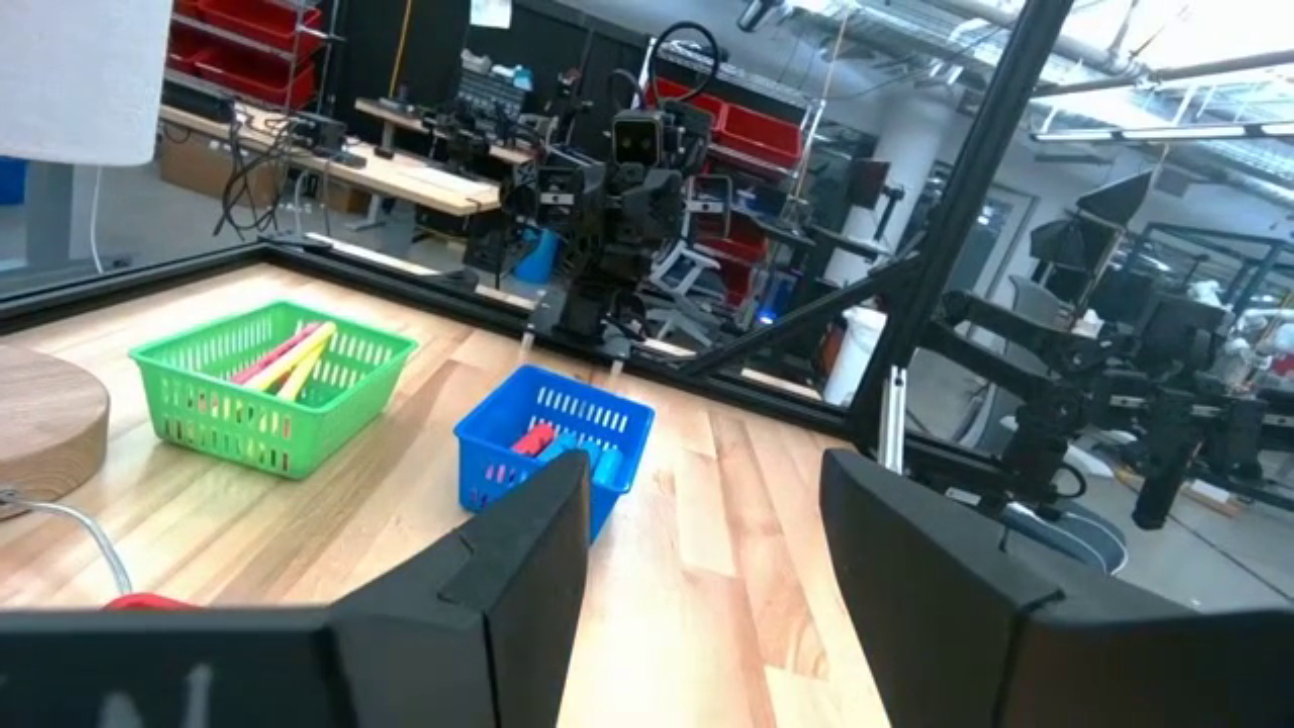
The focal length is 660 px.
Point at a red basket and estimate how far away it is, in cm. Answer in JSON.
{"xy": [245, 71], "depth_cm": 465.8}
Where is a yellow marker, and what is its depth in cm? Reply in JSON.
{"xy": [316, 340], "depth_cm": 48.1}
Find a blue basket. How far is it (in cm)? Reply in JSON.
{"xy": [536, 397], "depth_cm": 54.0}
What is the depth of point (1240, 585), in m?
2.983
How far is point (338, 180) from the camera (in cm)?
194.9
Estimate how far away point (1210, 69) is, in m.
3.829
